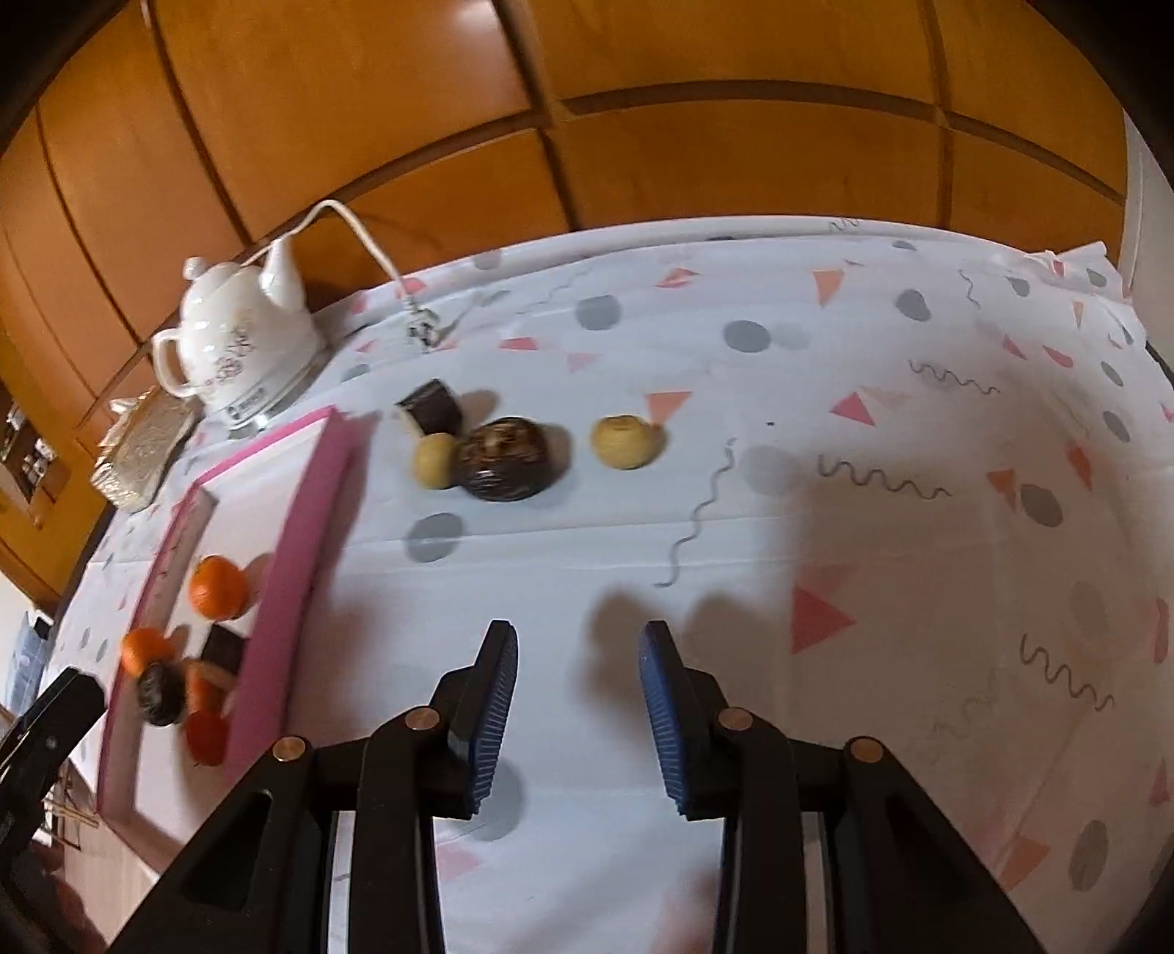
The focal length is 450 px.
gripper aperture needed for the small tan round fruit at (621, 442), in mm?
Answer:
30 millimetres
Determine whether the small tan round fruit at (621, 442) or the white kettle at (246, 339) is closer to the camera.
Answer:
The small tan round fruit
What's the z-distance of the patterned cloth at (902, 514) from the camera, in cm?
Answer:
16.0 centimetres
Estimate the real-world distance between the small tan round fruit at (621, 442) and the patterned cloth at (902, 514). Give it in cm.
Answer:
13.2 centimetres
